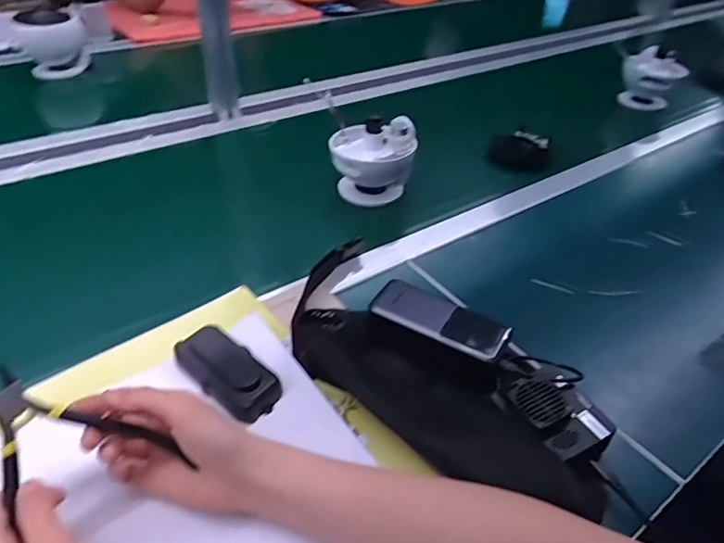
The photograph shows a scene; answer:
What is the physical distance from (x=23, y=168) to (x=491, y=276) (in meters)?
0.683

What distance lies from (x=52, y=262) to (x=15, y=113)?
1.524 feet

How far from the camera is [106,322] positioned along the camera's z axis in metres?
0.863

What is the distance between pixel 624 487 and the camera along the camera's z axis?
413 mm

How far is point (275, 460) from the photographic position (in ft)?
1.180

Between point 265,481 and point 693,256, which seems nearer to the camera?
point 265,481

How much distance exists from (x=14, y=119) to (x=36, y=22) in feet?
0.699

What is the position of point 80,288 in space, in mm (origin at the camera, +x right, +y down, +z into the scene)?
(-458, 28, 842)

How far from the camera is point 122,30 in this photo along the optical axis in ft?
4.018

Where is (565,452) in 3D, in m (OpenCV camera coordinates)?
(0.157, 0.140, 0.400)

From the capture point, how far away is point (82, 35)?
103.5cm

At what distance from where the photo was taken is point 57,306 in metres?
0.839

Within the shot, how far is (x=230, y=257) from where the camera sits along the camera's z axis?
906 mm

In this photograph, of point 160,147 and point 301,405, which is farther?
point 160,147

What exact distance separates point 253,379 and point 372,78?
3.992 ft

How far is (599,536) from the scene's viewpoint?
0.321 m

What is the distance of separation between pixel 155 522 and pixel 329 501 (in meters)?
0.136

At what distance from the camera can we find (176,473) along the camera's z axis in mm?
373

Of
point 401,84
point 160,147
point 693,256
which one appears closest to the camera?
point 693,256

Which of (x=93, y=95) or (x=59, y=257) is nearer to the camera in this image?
(x=59, y=257)

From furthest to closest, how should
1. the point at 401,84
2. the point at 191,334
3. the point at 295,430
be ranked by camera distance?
1. the point at 401,84
2. the point at 191,334
3. the point at 295,430

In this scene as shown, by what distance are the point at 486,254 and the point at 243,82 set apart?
136.5cm

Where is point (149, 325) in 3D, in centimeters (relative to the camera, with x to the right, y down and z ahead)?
(-36.2, 9.2, 88.2)
